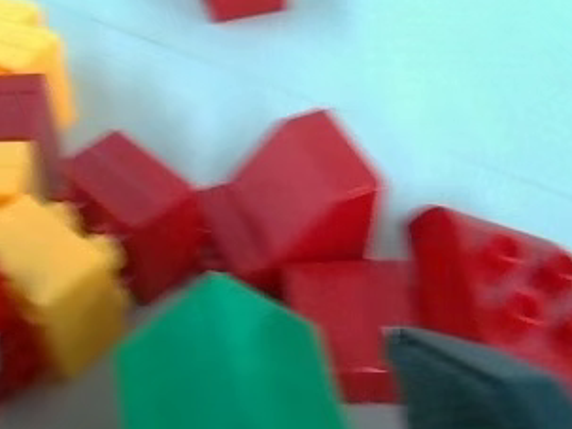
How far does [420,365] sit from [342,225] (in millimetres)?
77

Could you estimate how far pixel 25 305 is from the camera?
14.4cm

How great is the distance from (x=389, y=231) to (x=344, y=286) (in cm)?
3.6

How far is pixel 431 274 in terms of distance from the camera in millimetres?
172

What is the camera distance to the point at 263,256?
17.0 centimetres

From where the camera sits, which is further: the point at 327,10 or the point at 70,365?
the point at 327,10

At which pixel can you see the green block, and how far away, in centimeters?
[233,414], 11.7 centimeters

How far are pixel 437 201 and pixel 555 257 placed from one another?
0.140 feet

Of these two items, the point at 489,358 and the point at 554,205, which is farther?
the point at 554,205

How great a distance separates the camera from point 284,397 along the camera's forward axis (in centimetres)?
12.3

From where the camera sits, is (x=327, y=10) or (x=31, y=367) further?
(x=327, y=10)

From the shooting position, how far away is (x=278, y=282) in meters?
0.17

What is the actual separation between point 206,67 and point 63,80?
0.05 meters

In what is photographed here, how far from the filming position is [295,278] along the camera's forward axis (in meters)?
0.17

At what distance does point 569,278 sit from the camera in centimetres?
16.7

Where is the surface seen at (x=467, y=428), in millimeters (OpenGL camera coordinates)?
(20, -23, -83)

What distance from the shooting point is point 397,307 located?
16.6cm

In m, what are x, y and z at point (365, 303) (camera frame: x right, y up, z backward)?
(0.017, -0.019, -0.165)
